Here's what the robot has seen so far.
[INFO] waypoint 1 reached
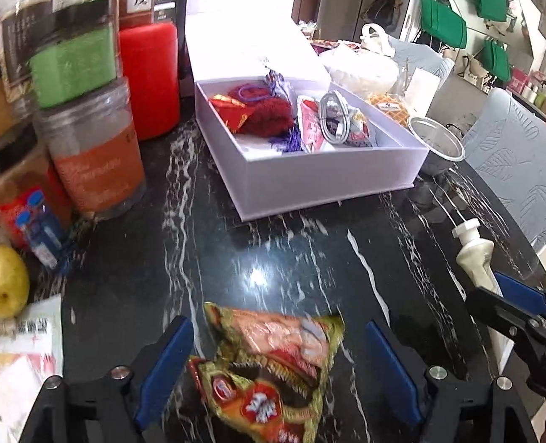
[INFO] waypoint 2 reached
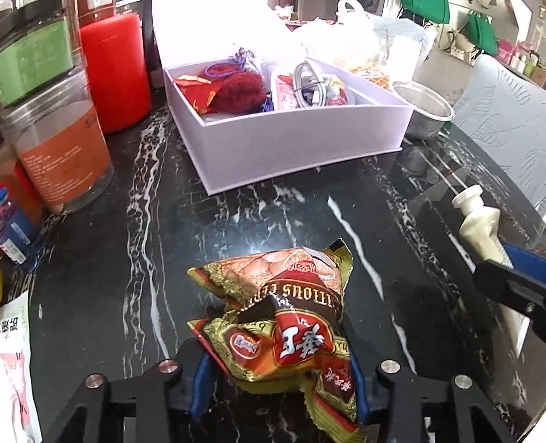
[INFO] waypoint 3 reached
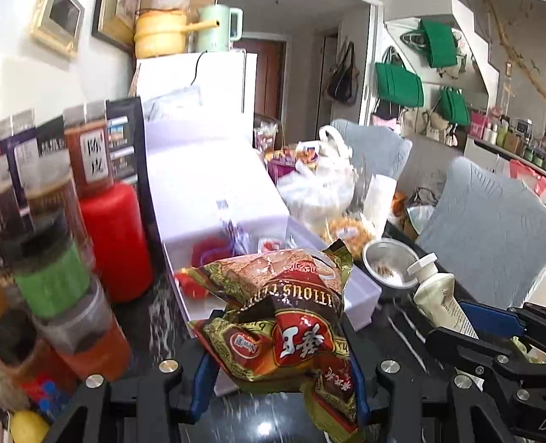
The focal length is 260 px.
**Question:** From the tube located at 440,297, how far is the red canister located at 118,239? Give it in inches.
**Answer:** Looks like 12.9 inches.

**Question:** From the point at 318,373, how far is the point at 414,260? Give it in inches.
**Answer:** Approximately 13.9 inches.

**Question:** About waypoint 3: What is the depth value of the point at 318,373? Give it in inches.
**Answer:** Roughly 2.8 inches from the viewpoint.

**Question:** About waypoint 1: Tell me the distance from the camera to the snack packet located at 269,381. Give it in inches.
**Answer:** Around 3.9 inches.

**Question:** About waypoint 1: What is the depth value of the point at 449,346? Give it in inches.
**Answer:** 5.9 inches or so.

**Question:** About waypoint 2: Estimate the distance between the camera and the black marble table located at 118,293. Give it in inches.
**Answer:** 5.3 inches.

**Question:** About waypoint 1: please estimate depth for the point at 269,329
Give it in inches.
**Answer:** About 4.7 inches.

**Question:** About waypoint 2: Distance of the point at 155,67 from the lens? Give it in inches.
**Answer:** About 13.7 inches.

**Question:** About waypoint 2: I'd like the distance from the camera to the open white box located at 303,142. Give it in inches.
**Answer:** Its depth is about 7.9 inches.

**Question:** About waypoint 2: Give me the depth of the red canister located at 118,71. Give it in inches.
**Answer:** 8.7 inches or so.

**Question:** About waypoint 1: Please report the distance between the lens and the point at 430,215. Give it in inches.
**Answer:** Roughly 10.2 inches.

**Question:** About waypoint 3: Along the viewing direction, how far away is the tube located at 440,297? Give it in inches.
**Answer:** 4.8 inches or so.

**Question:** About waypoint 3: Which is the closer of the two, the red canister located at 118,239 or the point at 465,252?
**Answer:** The red canister located at 118,239 is nearer.

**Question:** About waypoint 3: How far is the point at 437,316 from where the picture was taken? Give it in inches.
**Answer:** Its depth is about 4.6 inches.

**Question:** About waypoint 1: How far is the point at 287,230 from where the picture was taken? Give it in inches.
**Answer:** About 8.4 inches.

